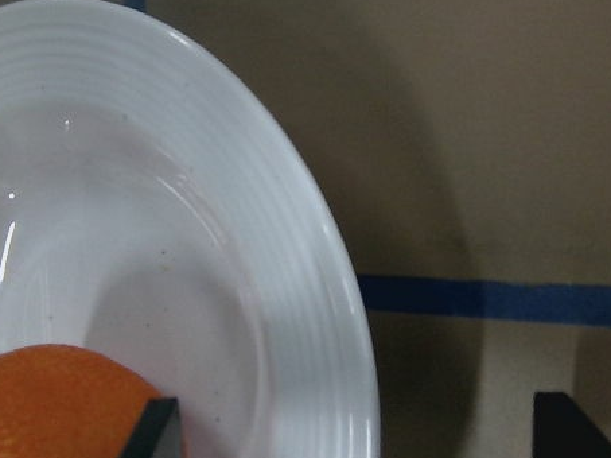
- alignment offset from the gripper's centerline to the plate seen at <84, 183>: 86 mm to the left and 53 mm up
- hand lateral shift for the orange: 79 mm to the left
- the plate seen at <84, 183> distance along gripper axis: 54 mm
- the orange depth value: 160 mm
